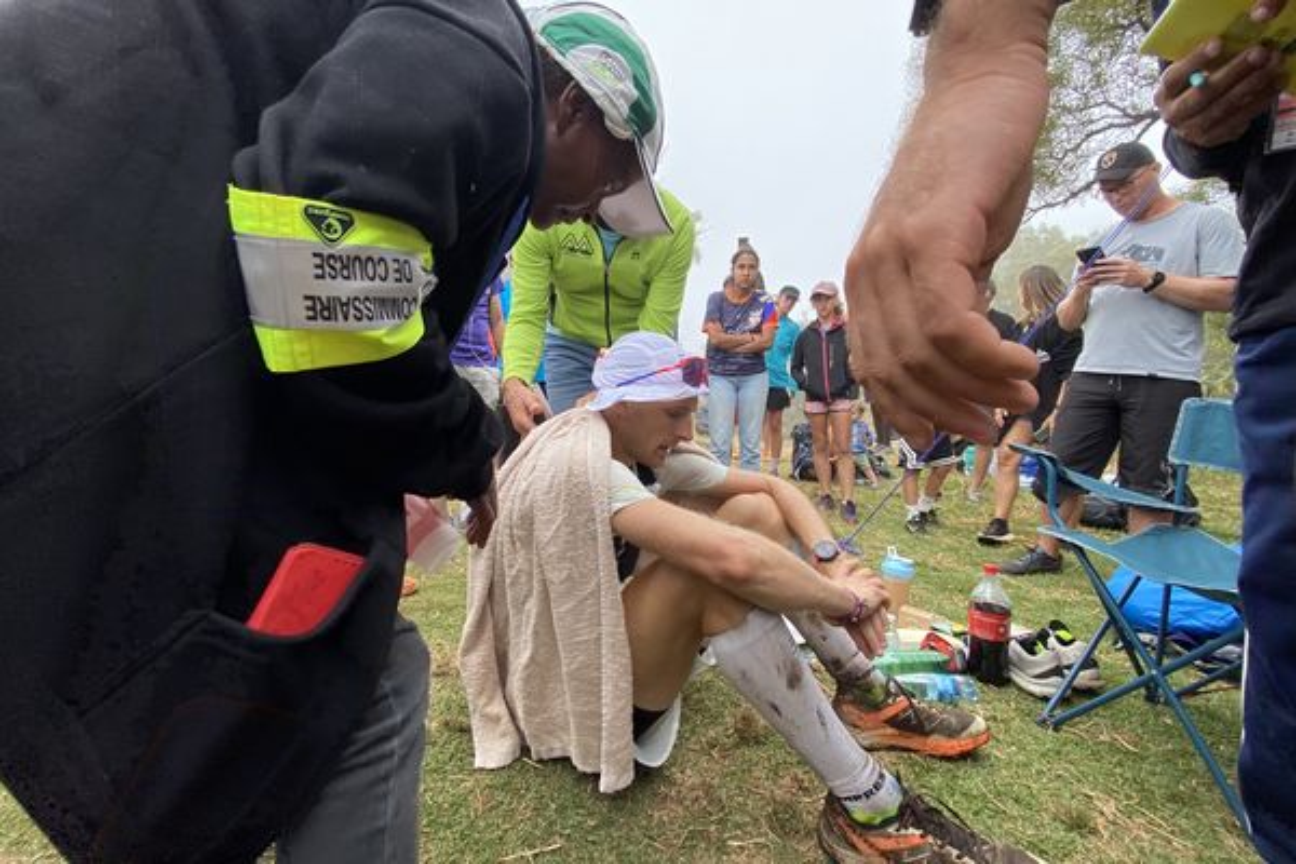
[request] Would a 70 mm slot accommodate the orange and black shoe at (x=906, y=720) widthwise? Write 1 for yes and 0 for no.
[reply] 0
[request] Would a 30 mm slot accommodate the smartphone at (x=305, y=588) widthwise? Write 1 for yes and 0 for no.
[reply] 0
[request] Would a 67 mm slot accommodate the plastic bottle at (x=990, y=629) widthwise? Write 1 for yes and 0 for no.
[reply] 0
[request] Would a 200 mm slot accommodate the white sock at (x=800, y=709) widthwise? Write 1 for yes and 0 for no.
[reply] 1
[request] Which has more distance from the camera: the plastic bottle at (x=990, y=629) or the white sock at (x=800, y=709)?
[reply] plastic bottle
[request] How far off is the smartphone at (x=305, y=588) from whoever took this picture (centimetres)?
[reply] 75.0
